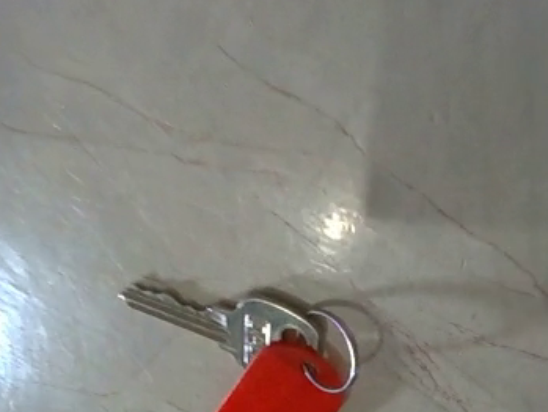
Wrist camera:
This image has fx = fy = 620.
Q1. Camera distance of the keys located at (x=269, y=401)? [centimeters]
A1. 13.9

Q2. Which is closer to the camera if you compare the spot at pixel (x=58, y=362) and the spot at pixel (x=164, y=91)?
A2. spot at pixel (x=164, y=91)

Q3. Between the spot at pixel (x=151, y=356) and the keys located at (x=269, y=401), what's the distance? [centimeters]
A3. 3.8

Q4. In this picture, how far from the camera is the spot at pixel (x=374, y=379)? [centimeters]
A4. 13.1

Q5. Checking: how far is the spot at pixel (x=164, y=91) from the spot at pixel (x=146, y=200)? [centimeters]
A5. 2.7

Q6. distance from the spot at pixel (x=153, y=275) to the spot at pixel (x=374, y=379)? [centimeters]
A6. 5.8

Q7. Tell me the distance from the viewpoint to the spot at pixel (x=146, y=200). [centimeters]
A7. 14.0

